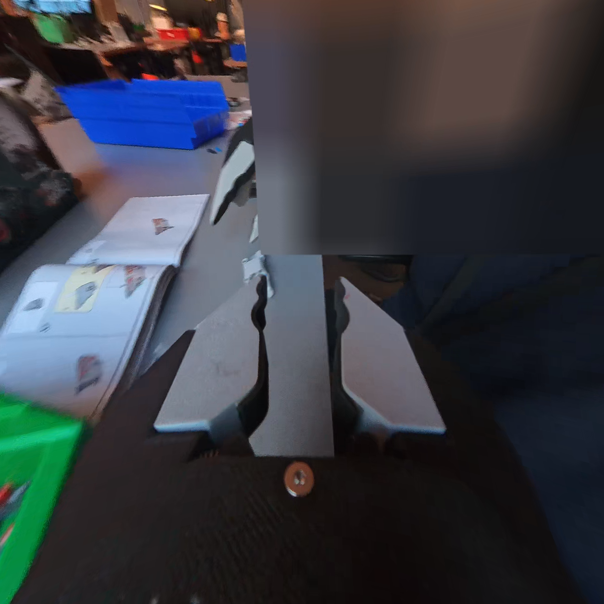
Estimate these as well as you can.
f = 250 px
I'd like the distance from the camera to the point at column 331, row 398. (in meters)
0.193
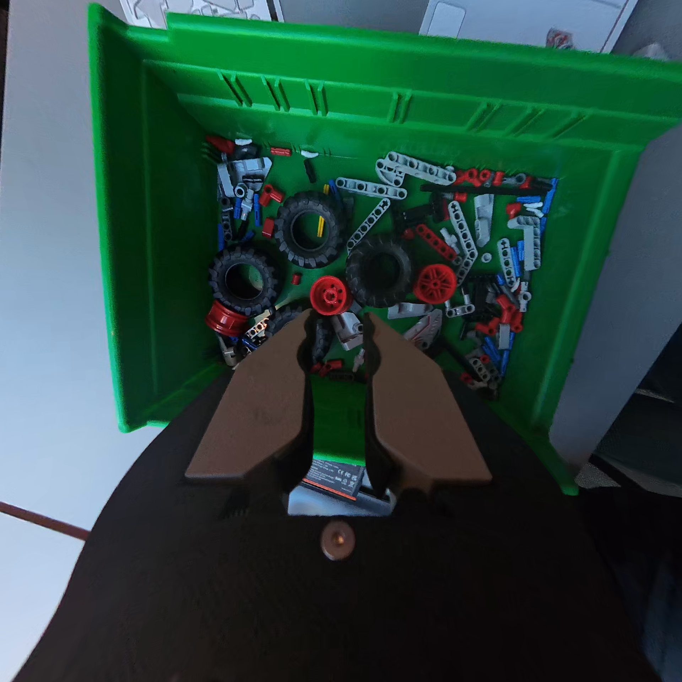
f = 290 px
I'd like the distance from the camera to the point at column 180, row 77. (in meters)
0.157
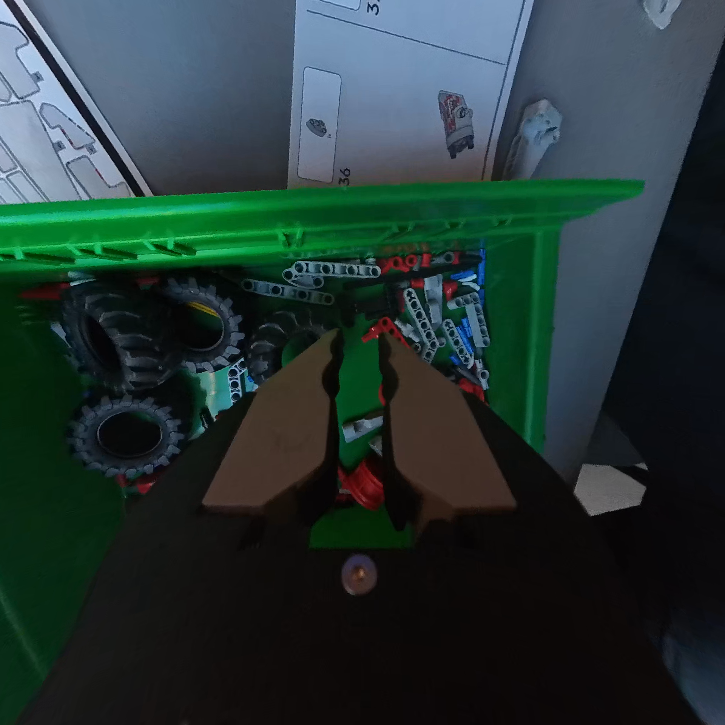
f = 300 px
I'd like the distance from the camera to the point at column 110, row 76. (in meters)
0.152
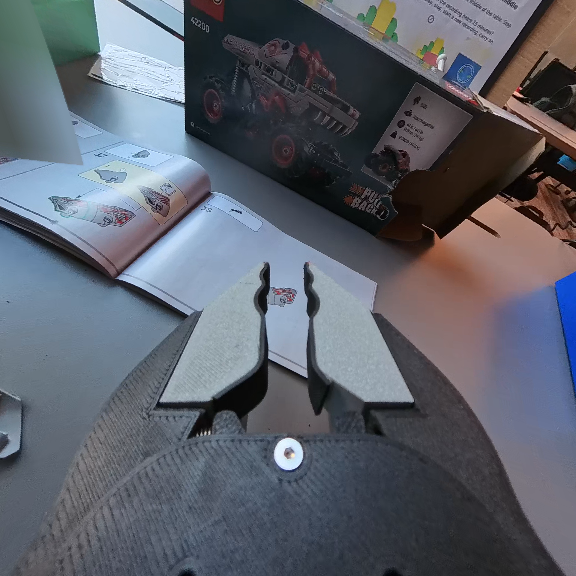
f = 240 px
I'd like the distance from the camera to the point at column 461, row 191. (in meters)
0.293
